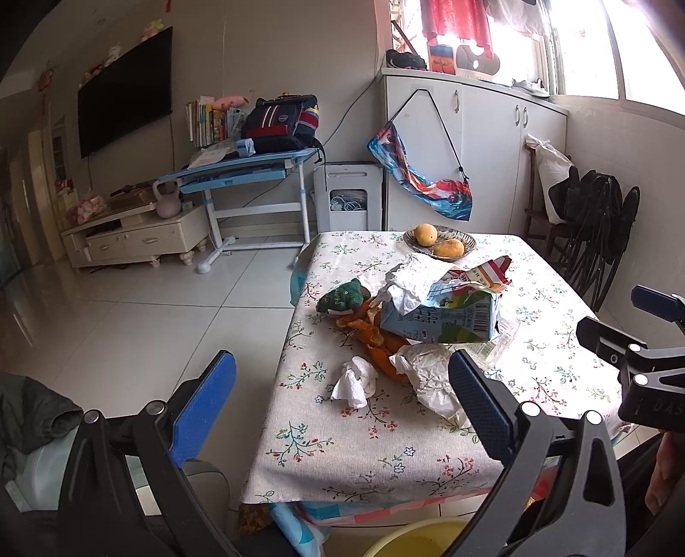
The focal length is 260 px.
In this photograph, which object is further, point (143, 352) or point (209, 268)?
point (209, 268)

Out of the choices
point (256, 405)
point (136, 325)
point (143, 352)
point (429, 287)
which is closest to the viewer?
point (429, 287)

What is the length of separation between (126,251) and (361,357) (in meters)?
1.881

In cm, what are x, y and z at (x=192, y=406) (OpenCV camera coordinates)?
(-5.0, 4.3, 7.1)

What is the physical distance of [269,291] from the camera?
1183 millimetres

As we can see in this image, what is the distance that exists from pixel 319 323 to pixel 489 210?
142.5 cm

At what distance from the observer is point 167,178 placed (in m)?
1.098

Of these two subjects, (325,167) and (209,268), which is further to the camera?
(209,268)

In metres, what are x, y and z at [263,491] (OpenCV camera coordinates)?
(-0.068, 0.188, 0.169)

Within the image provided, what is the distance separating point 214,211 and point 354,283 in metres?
1.411

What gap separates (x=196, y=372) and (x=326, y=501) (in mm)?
787

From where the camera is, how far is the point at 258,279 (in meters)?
1.282

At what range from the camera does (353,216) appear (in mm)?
1407

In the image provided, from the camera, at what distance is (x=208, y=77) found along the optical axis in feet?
3.735

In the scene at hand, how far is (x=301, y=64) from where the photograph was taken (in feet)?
3.746

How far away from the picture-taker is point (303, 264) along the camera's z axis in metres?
0.678

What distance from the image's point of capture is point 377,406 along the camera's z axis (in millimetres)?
232

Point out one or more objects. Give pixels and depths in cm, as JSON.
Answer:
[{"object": "counter", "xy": [377, 444], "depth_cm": 19.5}, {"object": "torn snack wrapper", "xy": [488, 274], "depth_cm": 28.0}, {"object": "wadded tissue", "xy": [355, 382], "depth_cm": 23.9}, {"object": "flattened milk carton", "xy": [442, 317], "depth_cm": 23.6}, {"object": "dark green scrap", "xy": [345, 296], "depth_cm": 32.5}, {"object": "crumpled paper wrapper", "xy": [433, 376], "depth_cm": 21.2}]
